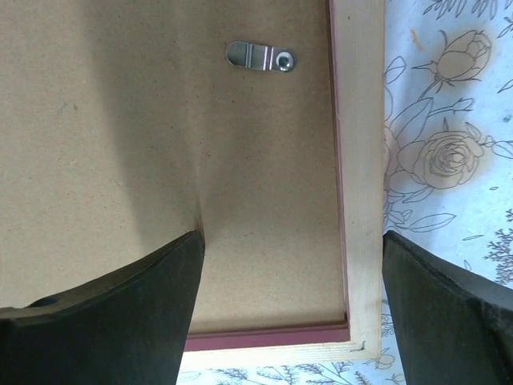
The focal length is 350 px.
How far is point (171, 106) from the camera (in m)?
0.132
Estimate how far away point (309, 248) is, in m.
0.160
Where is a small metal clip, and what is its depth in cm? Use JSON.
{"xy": [248, 55], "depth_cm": 12.2}
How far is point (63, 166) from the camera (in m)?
0.142
